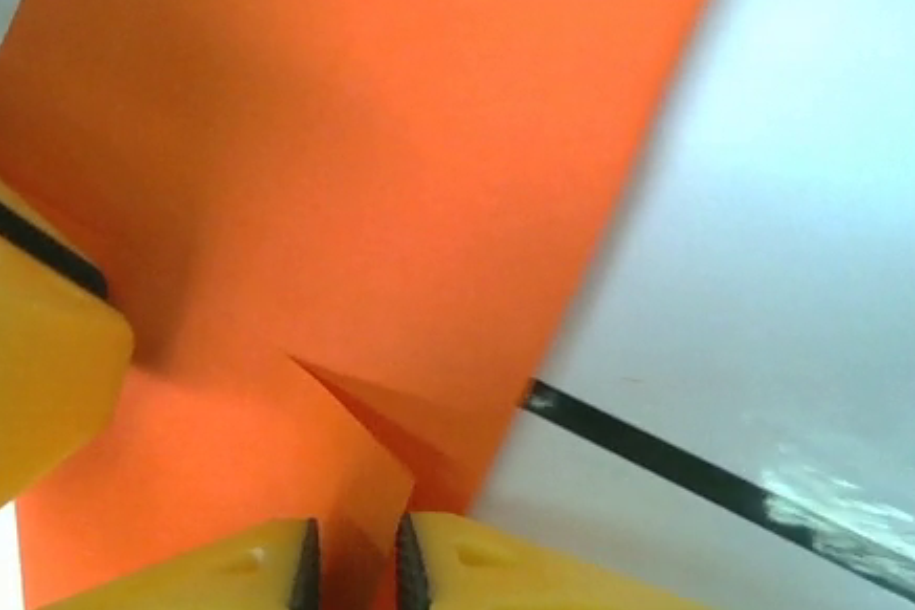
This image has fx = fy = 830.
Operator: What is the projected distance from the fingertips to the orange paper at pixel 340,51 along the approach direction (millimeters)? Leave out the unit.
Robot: 43
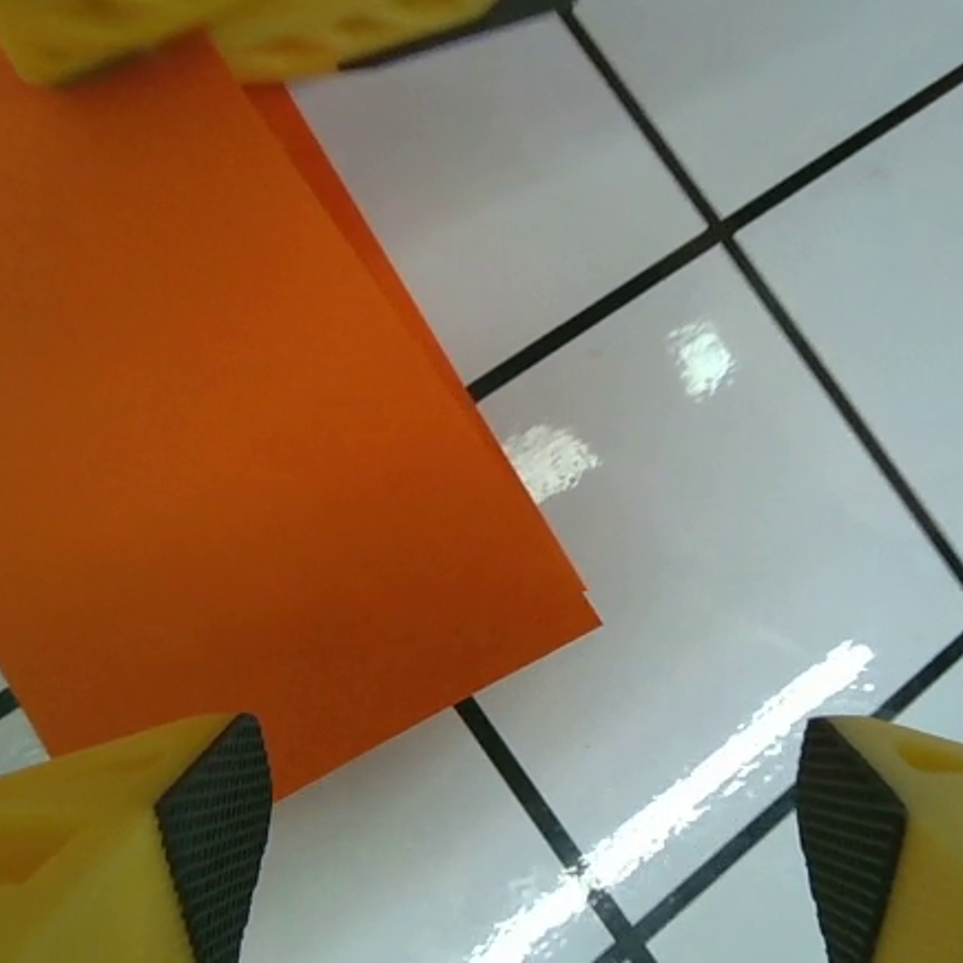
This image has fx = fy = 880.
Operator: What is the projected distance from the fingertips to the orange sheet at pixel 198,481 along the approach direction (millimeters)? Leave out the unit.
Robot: 47
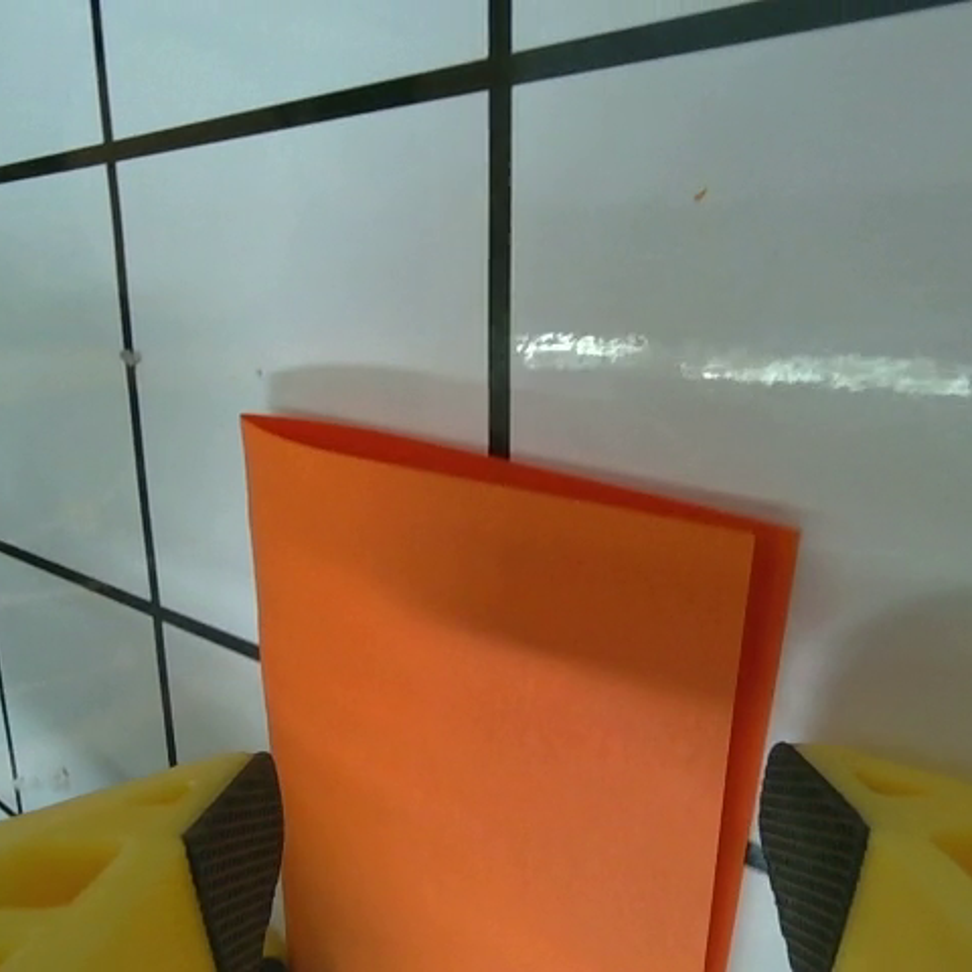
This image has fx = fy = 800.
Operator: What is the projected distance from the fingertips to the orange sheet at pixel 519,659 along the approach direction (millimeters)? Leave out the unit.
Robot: 24
